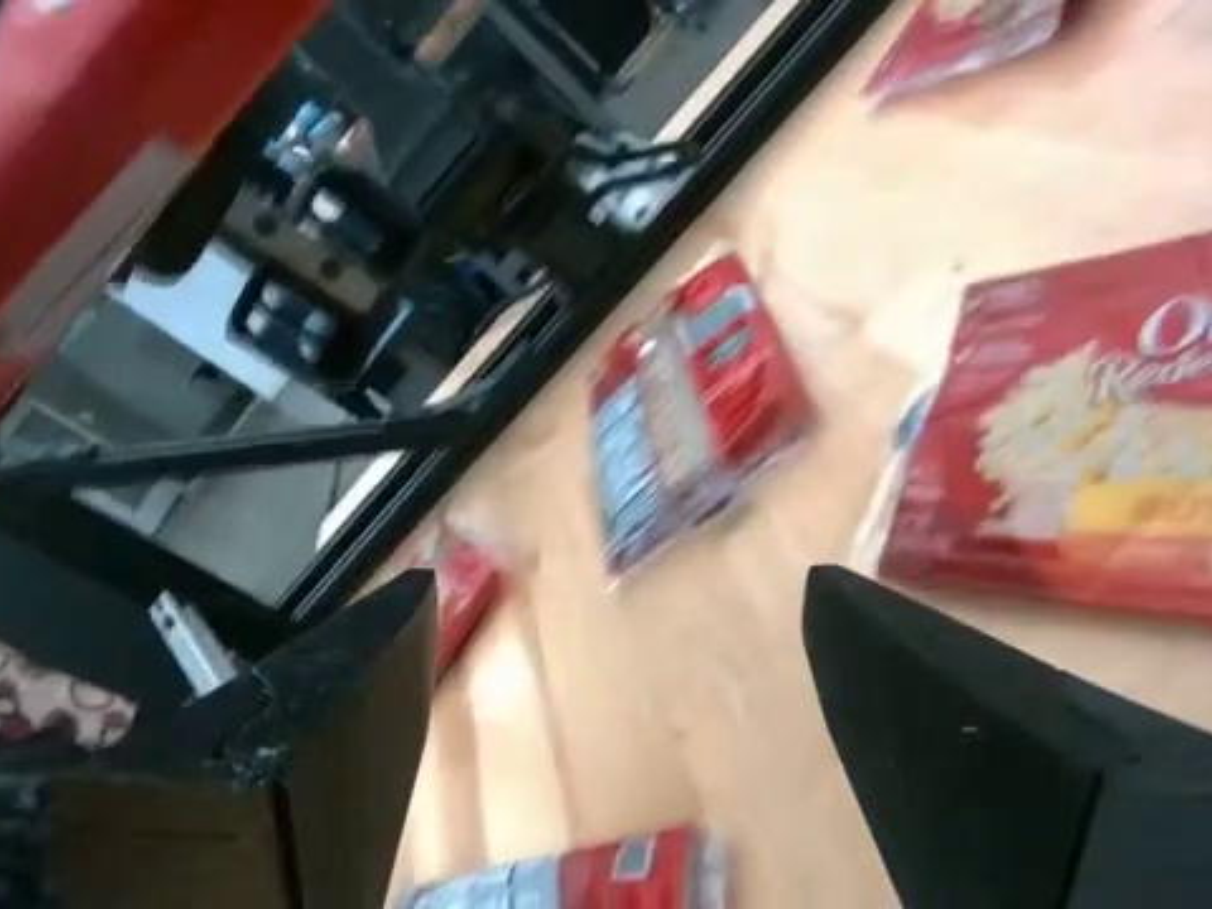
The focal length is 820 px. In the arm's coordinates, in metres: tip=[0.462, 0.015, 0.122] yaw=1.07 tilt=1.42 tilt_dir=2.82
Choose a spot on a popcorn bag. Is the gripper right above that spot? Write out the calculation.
Popcorn bag: pixel (1127, 470)
Going straight down, the gripper lands: below the picture
Error right in the picture ~ 0.059 m
Error up in the picture ~ 0.077 m
Picture right, in the arm's axes = (cos(yaw), sin(yaw)) = (cos(1.07), sin(1.07)) = (0.480, 0.877)
Picture up, in the arm's axes = (-sin(yaw), cos(yaw)) = (-0.877, 0.480)
Move = error right * picture right + error up * picture up = 0.059 * (0.480, 0.877) + 0.077 * (-0.877, 0.480) = (-0.039, 0.089) m
Goal = tip + move = (0.462, 0.015) + (-0.039, 0.089) = (0.423, 0.104) m
Length of the move = sqrt((-0.039)**2 + 0.089**2) = 0.097 m
Lined up (within 0.02 m)? 0.097 >= 0.02, so no
